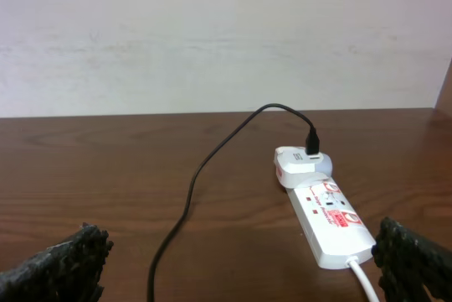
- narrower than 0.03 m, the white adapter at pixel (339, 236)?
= no
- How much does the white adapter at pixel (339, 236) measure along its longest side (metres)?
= 0.156
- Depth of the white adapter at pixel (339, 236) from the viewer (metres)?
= 0.280
